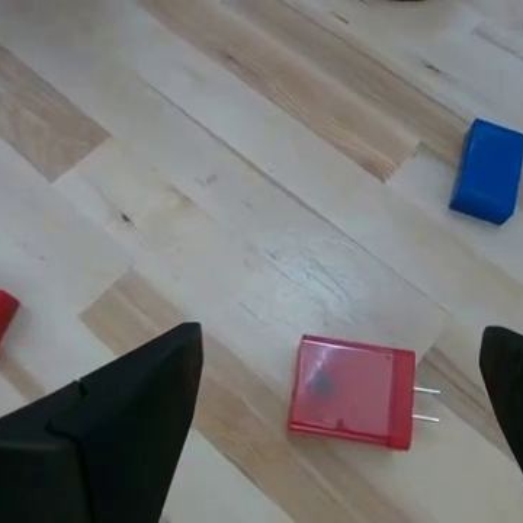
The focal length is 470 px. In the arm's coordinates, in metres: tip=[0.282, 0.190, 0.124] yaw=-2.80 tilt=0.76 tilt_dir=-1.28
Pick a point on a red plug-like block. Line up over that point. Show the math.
Red plug-like block: pixel (355, 376)
Going straight down, the gripper lands at: (311, 402)
Offset right in the image ≈ 0.020 m
Offset up in the image ≈ 0.012 m
Image right, in the arm's axes = (cos(yaw), sin(yaw)) = (cos(-2.80), sin(-2.80)) = (-0.942, -0.335)
Image up, in the arm's axes = (-sin(yaw), cos(yaw)) = (0.335, -0.942)
Move = offset right × image right + offset up × image up = 0.020 × (-0.942, -0.335) + 0.012 × (0.335, -0.942) = (-0.015, -0.018) m
Goal = tip + move = (0.282, 0.190) + (-0.015, -0.018) = (0.267, 0.172) m
Distance to move = √((-0.015)² + (-0.018)²) = 0.023 m
Already lined up (within 0.02 m)? 0.023 ≥ 0.02, so no
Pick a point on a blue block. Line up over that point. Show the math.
Blue block: pixel (484, 195)
Going straight down, the gripper lands at: (311, 402)
Offset right in the image ≈ 0.103 m
Offset up in the image ≈ 0.120 m
Image right, in the arm's axes = (cos(yaw), sin(yaw)) = (cos(-2.80), sin(-2.80)) = (-0.942, -0.335)
Image up, in the arm's axes = (-sin(yaw), cos(yaw)) = (0.335, -0.942)
Move = offset right × image right + offset up × image up = 0.103 × (-0.942, -0.335) + 0.120 × (0.335, -0.942) = (-0.057, -0.148) m
Goal = tip + move = (0.282, 0.190) + (-0.057, -0.148) = (0.225, 0.042) m
Distance to move = √((-0.057)² + (-0.148)²) = 0.159 m
Already lined up (within 0.02 m)? 0.159 ≥ 0.02, so no
